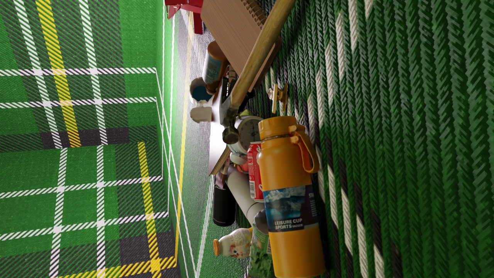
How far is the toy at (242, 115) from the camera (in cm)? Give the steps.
Opposite edges: (246, 109), (243, 172)
Physical size parallel to the image plane: about 13.6 cm
Size in the image = sqrt((246 - 243)^2 + (172 - 109)^2) = 63 px
Focal length: about 350 px
Distance from the camera = focal length * physical size / size in the image = 350 * 13.6 / 63 = 75.6 cm
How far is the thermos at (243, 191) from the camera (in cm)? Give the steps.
Opposite edges: (228, 168), (257, 213)
Physical size parallel to the image plane: about 11.5 cm
Size in the image = sqrt((257 - 228)^2 + (213 - 168)^2) = 54 px
Distance from the camera = focal length * physical size / size in the image = 350 * 11.5 / 54 = 74.5 cm
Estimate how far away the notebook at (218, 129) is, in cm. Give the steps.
Opposite edges: (227, 66), (218, 172)
Physical size parallel to the image plane: about 24.8 cm
Size in the image = sqrt((227 - 218)^2 + (172 - 66)^2) = 106 px
Distance from the camera = focal length * physical size / size in the image = 350 * 24.8 / 106 = 81.9 cm
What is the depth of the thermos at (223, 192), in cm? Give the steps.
Opposite edges: (228, 156), (228, 226)
Physical size parallel to the image plane: about 18.1 cm
Size in the image = 226 - 156 = 70 px
Distance from the camera = focal length * physical size / size in the image = 350 * 18.1 / 70 = 90.5 cm
